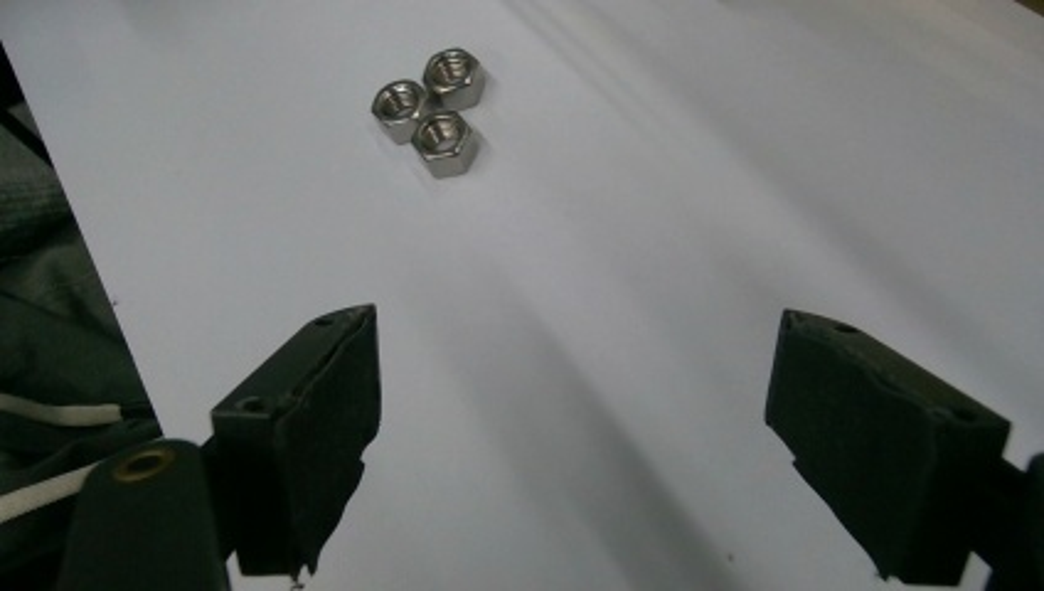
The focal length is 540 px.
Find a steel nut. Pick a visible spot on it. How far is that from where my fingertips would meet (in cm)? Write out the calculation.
Where the fingertips would meet: pixel (563, 326), depth ≈ 11.2 cm
Steel nut: pixel (400, 109), depth ≈ 21.6 cm
Ahead = object depth - fingertip depth = 21.6 - 11.2 = 10.4 cm
Right of the fingertips ≈ -5.8 cm
Down from the fingertips ≈ -8.1 cm
Distance = √(ahead² + right² + down²) = √(10.4² + (-5.8)² + (-8.1)²) = 14.4 cm
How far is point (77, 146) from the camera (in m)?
0.245
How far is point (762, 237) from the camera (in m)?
0.171
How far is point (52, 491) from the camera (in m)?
0.238
